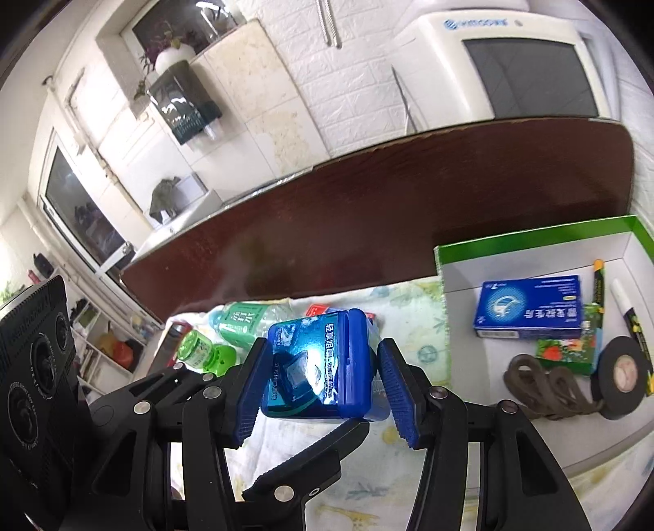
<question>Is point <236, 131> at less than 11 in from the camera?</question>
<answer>no</answer>
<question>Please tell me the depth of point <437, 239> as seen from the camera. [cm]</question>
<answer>roughly 22.5 cm</answer>
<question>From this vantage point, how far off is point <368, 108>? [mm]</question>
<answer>roughly 575 mm</answer>
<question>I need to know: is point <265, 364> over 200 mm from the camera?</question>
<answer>no</answer>
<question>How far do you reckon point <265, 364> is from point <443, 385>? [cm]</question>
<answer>roughly 17.1 cm</answer>
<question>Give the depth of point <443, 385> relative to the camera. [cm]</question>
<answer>roughly 19.5 cm</answer>
